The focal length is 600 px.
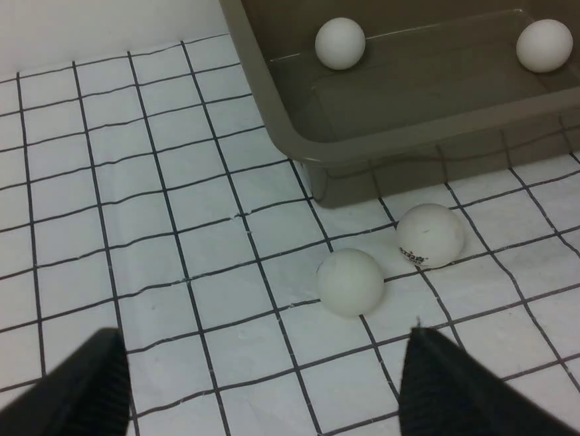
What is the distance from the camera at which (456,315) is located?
0.37 meters

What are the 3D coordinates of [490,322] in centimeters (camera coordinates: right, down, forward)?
(11.9, 6.2, 36.7)

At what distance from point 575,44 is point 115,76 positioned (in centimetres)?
38.1

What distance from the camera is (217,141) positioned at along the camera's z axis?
46.4 cm

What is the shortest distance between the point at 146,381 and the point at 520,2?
45.3cm

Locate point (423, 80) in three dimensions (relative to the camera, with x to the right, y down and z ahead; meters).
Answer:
(0.108, -0.112, 0.496)

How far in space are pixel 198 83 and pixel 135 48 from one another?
0.08 metres

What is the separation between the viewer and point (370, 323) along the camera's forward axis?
1.207 ft

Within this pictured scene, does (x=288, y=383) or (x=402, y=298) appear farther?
(x=402, y=298)

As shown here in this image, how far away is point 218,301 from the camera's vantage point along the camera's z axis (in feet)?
1.24

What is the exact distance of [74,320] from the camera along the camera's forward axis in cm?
37.1

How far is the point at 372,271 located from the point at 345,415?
8.2 centimetres

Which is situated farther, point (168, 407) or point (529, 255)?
point (529, 255)

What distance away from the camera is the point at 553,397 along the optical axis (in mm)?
340

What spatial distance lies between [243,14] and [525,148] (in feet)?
0.69

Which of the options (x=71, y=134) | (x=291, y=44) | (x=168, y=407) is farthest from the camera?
(x=291, y=44)

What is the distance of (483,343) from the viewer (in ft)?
1.18

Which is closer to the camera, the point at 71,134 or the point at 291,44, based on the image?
the point at 71,134

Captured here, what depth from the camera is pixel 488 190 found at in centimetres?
43.0

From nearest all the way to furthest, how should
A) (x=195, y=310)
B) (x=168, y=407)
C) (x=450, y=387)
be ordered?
1. (x=450, y=387)
2. (x=168, y=407)
3. (x=195, y=310)

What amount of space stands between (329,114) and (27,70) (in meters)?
0.27

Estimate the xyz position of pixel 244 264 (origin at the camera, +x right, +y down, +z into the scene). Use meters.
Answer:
(-0.030, 0.031, 0.394)

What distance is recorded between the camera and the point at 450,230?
0.37 meters
